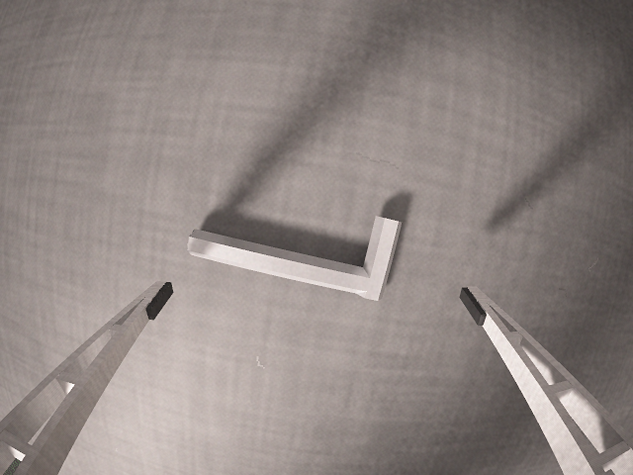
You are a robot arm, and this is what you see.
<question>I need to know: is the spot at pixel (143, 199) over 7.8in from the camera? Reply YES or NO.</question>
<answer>NO</answer>
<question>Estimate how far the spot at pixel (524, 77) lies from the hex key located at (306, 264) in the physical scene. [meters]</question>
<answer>0.124m</answer>
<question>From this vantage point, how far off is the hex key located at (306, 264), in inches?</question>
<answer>4.2in</answer>
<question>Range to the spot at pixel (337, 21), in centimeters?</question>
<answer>10.6cm</answer>
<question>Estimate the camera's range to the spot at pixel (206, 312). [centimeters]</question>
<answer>11.8cm</answer>
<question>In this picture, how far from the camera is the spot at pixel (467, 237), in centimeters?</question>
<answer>11.6cm</answer>
